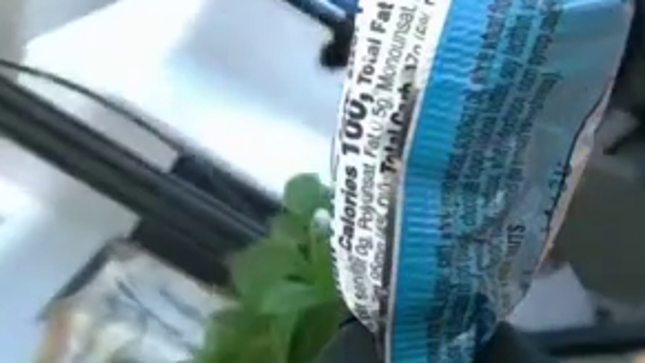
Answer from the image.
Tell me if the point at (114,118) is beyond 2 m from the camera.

yes

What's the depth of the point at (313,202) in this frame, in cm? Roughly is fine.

47 cm

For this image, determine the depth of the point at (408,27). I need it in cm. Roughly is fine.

9 cm

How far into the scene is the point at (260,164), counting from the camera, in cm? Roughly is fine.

345 cm

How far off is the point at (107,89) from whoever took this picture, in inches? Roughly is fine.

140 in

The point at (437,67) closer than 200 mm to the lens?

yes

